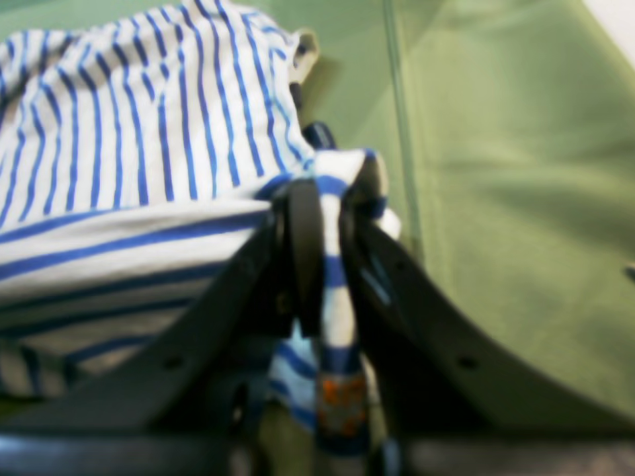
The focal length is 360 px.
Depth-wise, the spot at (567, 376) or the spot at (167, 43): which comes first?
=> The nearer to the camera, of the spot at (567, 376) and the spot at (167, 43), is the spot at (567, 376).
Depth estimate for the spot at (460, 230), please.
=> In camera coordinates, the spot at (460, 230) has a depth of 21.8 cm.
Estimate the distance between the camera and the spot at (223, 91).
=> The camera's distance to the spot at (223, 91) comes out to 31.3 cm.
